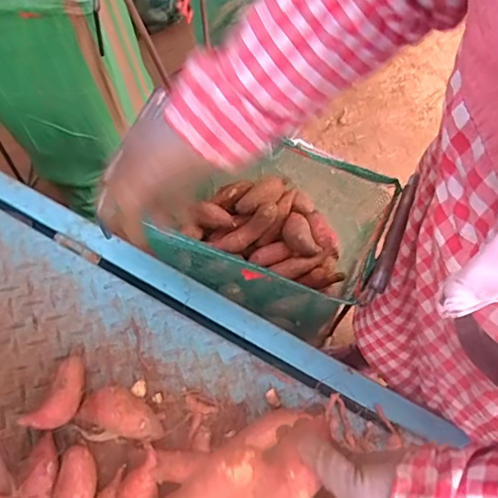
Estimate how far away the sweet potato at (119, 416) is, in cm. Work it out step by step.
Endpoints: (74, 418), (160, 418)
Actual span ≈ 10.4 cm
Span in pixels = 160 - 74 = 86 px
Focal length ≈ 510 px
Depth = focal length · actual span / span in pixels = 510 · 10.4 / 86 = 61.7 cm
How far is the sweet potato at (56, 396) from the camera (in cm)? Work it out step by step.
Endpoints: (80, 354), (25, 426)
Actual span ≈ 11.2 cm
Span in pixels = √((80 - 25)² + (426 - 354)²) = 91 px
Depth = focal length · actual span / span in pixels = 510 · 11.2 / 91 = 62.8 cm
